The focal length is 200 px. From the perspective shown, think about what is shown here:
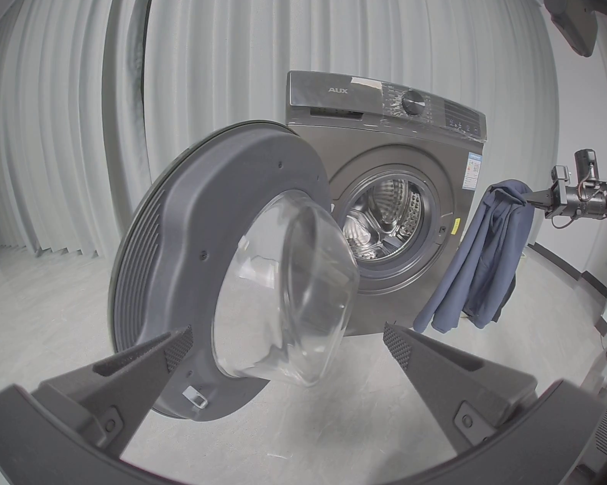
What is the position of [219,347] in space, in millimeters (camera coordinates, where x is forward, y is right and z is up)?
(182, -84, -110)

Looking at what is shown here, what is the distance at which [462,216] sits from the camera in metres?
0.55

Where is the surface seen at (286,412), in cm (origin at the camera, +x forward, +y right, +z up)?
(48.5, -3.8, -50.3)

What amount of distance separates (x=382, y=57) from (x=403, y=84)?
19.3cm

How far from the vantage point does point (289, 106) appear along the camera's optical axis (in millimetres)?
373

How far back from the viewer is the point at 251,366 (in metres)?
0.20

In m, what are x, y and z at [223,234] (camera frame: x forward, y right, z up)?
(0.158, -0.067, 0.007)

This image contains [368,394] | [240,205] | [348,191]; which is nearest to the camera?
[240,205]

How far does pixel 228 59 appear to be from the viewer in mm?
637

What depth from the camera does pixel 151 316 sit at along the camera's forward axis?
0.12 metres

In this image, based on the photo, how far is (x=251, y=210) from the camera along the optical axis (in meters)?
0.18

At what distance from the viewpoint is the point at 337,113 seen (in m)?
0.39

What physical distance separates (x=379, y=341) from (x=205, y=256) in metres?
0.81

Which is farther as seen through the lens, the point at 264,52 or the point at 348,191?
the point at 264,52

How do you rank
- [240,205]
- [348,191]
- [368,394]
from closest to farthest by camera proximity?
[240,205]
[348,191]
[368,394]

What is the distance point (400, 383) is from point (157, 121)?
1497 millimetres

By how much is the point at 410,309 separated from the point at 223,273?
2.492 ft

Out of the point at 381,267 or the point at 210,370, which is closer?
the point at 210,370

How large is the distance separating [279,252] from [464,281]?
0.43 meters

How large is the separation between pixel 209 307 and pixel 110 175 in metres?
1.13

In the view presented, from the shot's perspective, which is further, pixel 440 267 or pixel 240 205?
pixel 440 267

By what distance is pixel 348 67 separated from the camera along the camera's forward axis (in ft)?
2.46

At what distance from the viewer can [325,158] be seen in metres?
0.44
